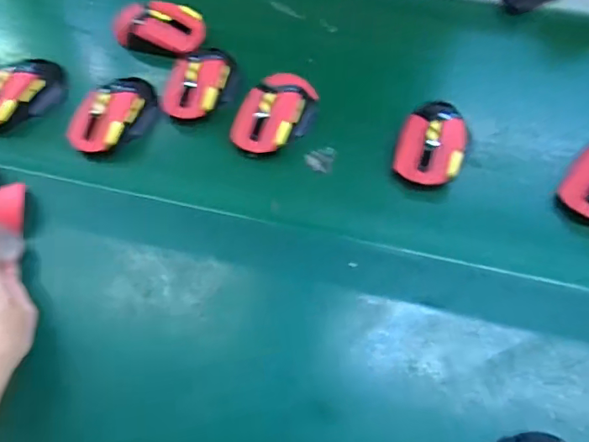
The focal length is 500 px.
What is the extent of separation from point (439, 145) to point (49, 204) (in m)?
0.404

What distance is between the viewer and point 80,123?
542 millimetres

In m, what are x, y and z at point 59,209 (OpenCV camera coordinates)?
(-0.239, -0.012, 0.509)

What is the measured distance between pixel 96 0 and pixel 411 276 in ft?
2.361

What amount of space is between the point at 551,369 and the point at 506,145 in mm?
259

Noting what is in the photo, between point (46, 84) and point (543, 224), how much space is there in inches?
22.34

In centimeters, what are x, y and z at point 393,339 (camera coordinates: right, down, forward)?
(8.7, 10.4, 44.0)

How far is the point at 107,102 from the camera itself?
1.790ft

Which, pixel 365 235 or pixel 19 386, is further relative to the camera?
pixel 365 235

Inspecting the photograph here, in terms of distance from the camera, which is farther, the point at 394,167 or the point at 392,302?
the point at 394,167

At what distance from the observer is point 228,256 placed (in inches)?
18.94

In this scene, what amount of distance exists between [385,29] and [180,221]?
378mm

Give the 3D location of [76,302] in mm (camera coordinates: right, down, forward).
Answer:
(-199, 74, 454)

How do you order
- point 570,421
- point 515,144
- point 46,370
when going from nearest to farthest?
point 570,421, point 46,370, point 515,144

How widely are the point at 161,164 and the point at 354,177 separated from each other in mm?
214

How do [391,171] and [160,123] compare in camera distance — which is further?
[160,123]

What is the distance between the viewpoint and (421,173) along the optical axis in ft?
1.648

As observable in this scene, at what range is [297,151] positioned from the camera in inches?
21.32

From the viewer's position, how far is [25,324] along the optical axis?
40.2 cm

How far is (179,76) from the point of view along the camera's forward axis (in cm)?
56.8

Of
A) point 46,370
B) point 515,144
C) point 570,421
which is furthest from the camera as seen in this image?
point 515,144

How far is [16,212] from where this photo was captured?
48.2 cm

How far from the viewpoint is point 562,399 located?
1.300 ft
